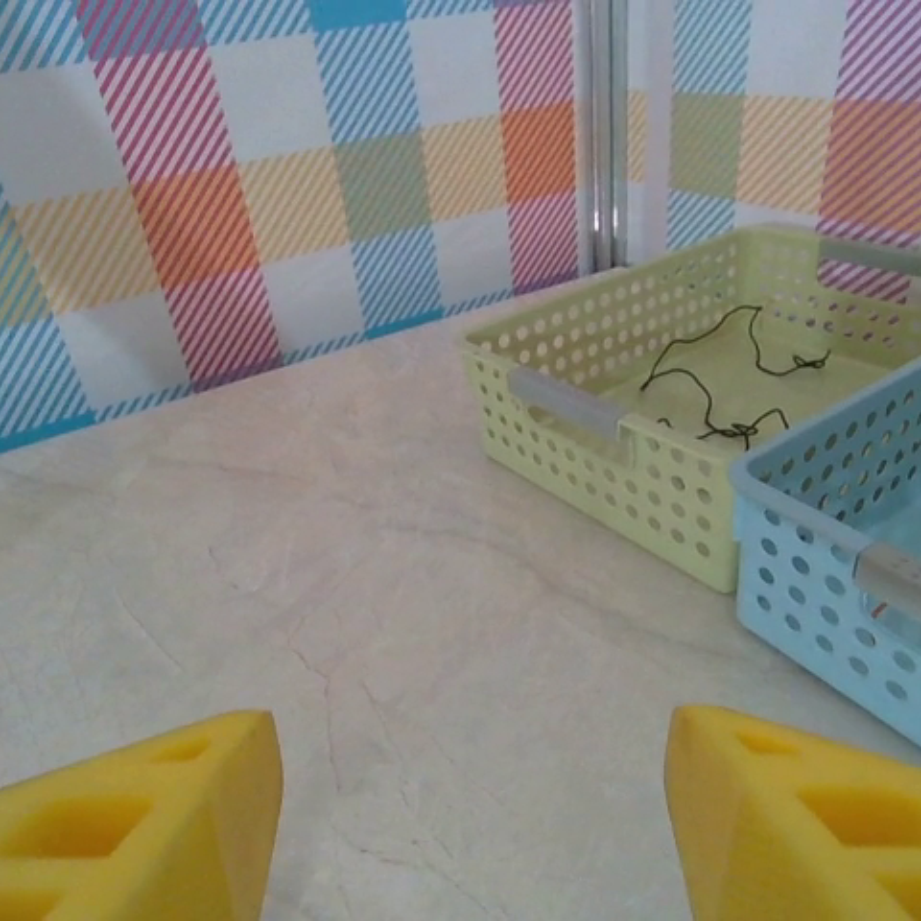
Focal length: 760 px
Pulling the blue basket at x=900, y=578 toward the side edge of the photo it's closest to: left or right?
right

Suppose another picture is butted against this photo's right edge. Is the yellow-green basket at x=622, y=451 nearer that shared border than the opposite edge?
yes

